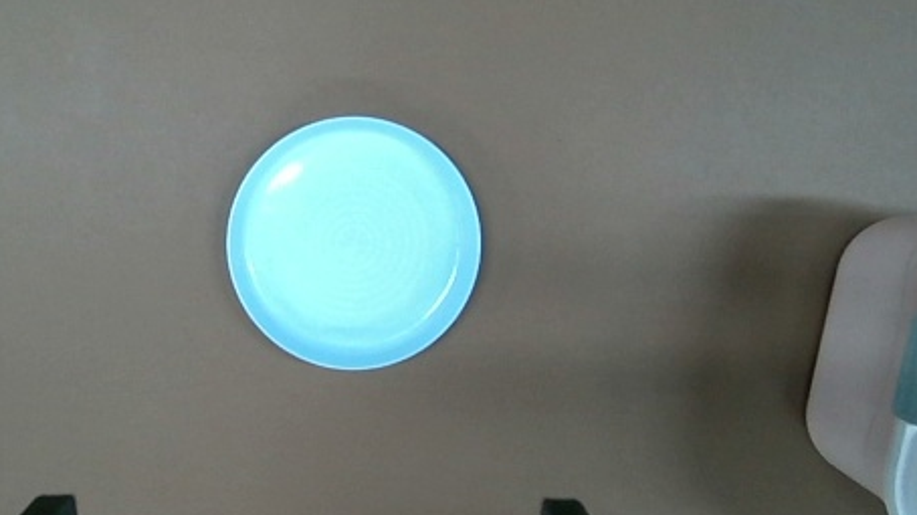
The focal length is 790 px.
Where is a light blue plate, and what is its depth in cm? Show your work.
Location: (354, 237)
Endpoints: (227, 243), (479, 243)
Size in the image = 479 - 227 = 252 px
Real size ~ 18.5 cm
Distance from the camera = focal length * real size / size in the image = 790 * 18.5 / 252 = 58.0 cm
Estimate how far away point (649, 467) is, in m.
0.606
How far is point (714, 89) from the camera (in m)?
0.585
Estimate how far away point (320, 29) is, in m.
0.581
